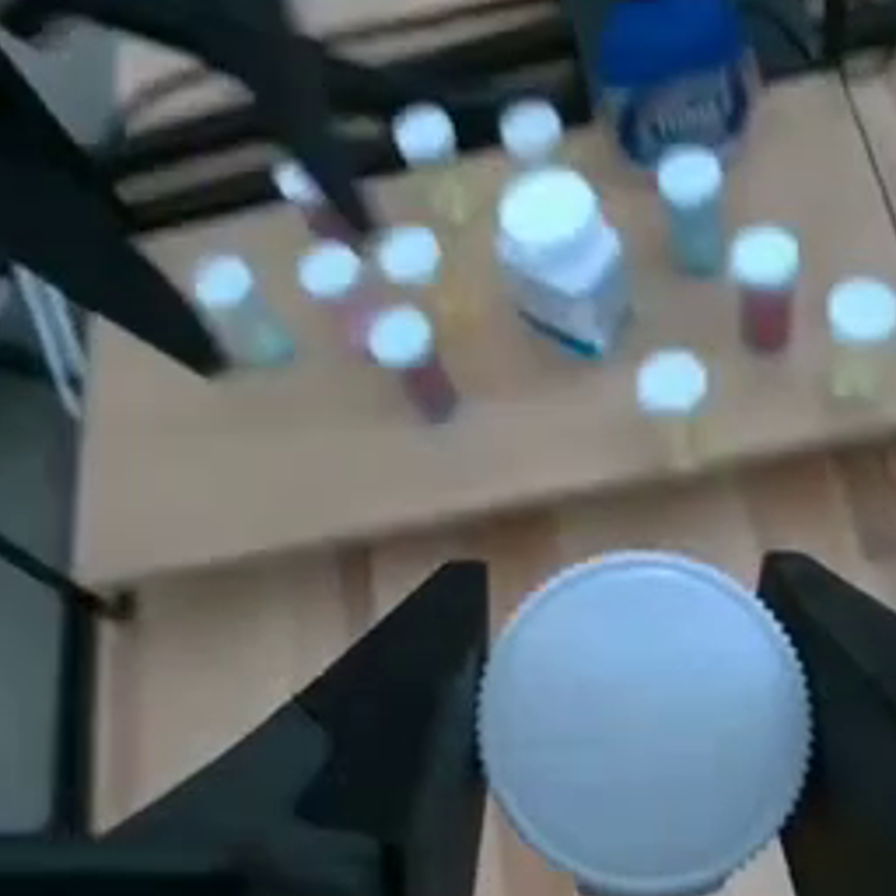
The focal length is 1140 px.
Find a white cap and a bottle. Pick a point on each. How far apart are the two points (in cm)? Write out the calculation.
White cap: pixel (642, 712), depth ~ 8.9 cm
Bottle: pixel (565, 274), depth ~ 46.4 cm
Gap across the image ~ 8.3 cm
Depth gap = 46.4 - 8.9 = 37.5 cm
Straight-line distance = sqrt(gap across the image**2 + depth gap**2) = sqrt(8.3**2 + 37.5**2) = 38.4 cm
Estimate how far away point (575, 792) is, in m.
0.088
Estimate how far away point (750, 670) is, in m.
0.089
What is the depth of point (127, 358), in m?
0.575
